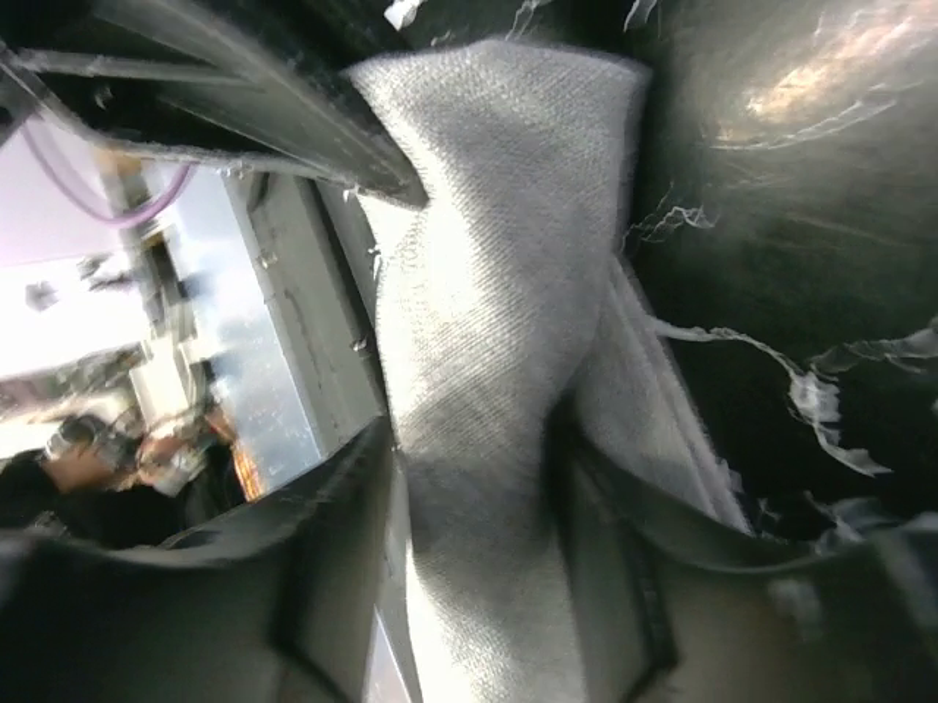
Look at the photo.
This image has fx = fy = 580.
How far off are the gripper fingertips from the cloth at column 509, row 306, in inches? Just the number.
2.0
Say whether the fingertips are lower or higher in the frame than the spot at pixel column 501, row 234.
lower
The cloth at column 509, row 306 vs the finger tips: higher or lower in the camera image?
higher
